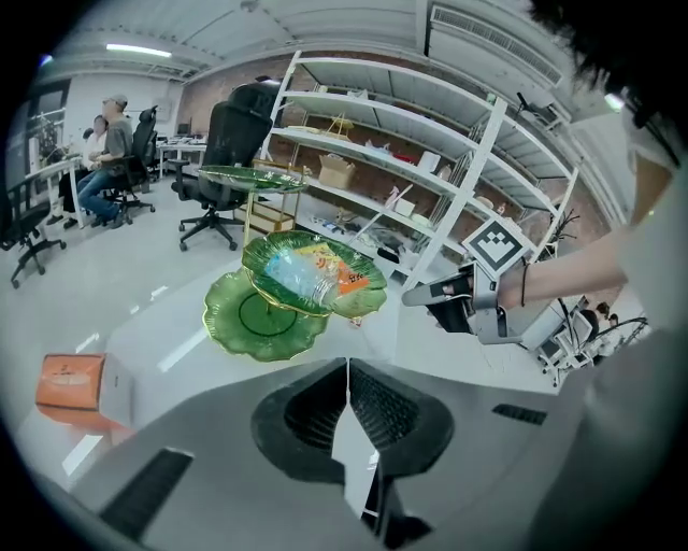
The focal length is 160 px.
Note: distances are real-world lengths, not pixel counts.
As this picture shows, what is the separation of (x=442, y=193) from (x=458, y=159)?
44.9cm

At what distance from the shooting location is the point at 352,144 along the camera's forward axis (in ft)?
3.76

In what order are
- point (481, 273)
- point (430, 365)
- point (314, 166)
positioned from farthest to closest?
1. point (314, 166)
2. point (430, 365)
3. point (481, 273)

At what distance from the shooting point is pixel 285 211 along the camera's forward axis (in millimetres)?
1677

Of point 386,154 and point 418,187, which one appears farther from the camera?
point 418,187

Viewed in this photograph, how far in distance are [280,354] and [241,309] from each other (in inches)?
5.40

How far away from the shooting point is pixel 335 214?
2.06 meters

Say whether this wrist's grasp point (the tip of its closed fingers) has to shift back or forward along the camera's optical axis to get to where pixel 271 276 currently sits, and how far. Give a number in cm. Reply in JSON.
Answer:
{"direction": "forward", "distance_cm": 6.2}

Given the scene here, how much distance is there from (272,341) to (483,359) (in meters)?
1.66

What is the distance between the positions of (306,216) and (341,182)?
1.942 ft

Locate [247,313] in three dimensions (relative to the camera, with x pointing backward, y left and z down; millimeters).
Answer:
(-299, 201, 71)

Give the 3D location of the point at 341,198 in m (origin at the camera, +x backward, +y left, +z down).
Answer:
(-2.007, 0.065, -1.063)

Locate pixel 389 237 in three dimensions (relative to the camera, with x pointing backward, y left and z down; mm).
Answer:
(-1895, -525, -507)

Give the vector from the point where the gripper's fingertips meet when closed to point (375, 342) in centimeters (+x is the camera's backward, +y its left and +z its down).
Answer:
(-25.9, -6.2, 9.8)

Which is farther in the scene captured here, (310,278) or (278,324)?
(278,324)

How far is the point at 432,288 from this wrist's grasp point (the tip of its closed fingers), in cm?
16.4

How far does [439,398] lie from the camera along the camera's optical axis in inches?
2.51

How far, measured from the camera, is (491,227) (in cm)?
16.2

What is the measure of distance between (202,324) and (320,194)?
2204mm

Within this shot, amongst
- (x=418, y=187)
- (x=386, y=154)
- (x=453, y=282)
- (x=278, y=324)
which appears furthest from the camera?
(x=418, y=187)

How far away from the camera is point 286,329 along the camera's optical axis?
0.31m

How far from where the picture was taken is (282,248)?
0.756 ft

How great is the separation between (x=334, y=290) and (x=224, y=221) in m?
1.57

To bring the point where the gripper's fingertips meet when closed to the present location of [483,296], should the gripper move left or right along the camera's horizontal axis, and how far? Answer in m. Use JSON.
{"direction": "right", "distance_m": 0.153}

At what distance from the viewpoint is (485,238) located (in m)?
0.17

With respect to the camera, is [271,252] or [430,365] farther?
[430,365]

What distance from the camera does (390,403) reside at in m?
0.07
